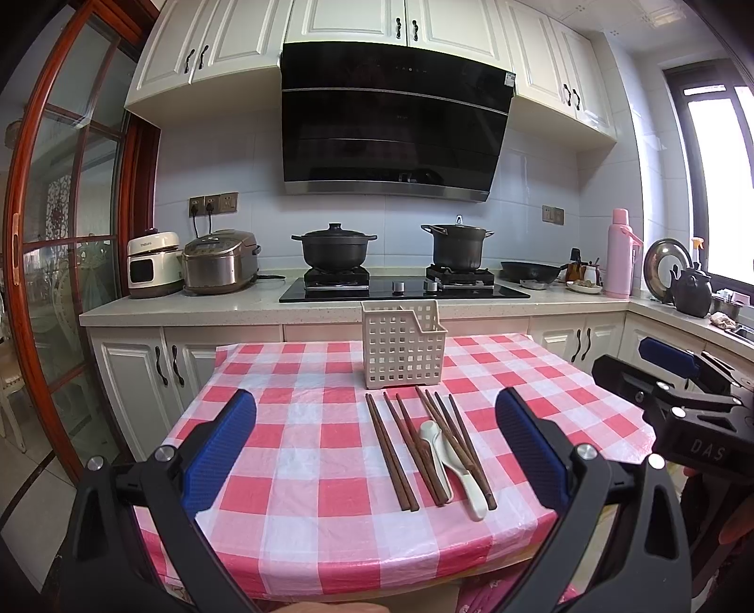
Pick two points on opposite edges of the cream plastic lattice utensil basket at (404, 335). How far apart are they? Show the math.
Real size ≈ 14.4 cm
Opposite edges: (363, 345), (444, 342)
Size in pixels = √((444 - 363)² + (345 - 342)²) = 81 px
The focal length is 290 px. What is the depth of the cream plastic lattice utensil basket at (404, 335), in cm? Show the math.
Depth = focal length · real size / size in pixels = 290 · 14.4 / 81 = 51.6 cm
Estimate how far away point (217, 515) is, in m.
0.219
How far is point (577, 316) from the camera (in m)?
0.869
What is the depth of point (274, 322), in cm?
70.9
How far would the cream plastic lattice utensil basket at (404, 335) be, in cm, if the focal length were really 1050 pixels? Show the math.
Depth = focal length · real size / size in pixels = 1050 · 14.4 / 81 = 186.7 cm
